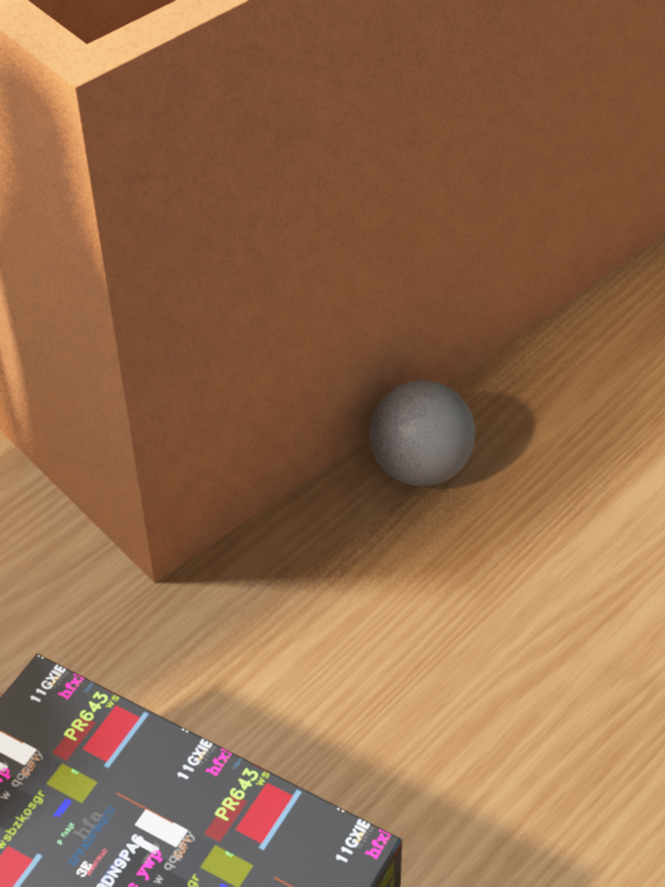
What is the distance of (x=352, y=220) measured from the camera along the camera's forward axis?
0.557 m

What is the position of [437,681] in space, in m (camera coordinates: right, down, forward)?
(0.036, 0.082, 0.573)

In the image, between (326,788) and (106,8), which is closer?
(326,788)

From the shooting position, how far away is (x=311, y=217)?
540mm

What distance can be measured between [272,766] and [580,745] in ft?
0.340

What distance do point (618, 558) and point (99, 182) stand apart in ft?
0.823

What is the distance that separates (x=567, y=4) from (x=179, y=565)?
0.794 feet

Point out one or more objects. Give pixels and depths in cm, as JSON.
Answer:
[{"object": "ball", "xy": [422, 433], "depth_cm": 60.2}]

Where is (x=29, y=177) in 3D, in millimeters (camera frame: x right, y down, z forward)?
(-90, -79, 493)

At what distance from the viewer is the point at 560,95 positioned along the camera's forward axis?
23.63 inches

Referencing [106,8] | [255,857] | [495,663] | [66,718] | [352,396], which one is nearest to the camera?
[255,857]

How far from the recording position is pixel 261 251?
20.97 inches

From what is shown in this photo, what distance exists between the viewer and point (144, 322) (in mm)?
513

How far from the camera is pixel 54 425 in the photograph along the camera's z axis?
0.598 m

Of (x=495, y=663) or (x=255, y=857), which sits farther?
(x=495, y=663)

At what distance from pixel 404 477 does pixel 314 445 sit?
1.45 inches

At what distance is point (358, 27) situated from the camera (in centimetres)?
50.1

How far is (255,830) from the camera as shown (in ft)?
1.513
